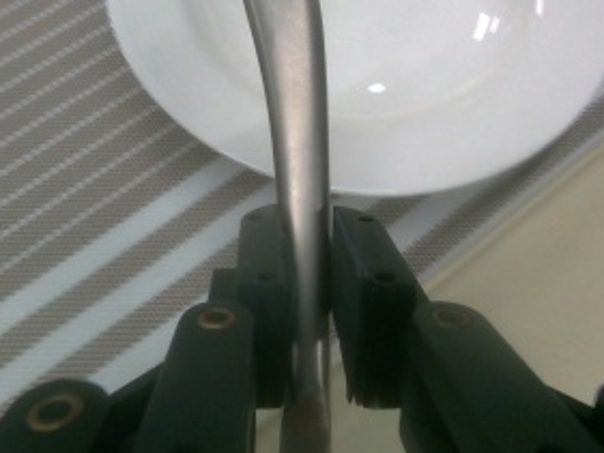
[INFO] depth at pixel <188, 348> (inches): 2.5
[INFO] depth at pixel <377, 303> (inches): 3.0
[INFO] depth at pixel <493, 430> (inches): 2.0
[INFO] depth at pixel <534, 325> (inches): 7.4
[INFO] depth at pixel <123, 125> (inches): 7.8
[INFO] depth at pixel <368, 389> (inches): 3.1
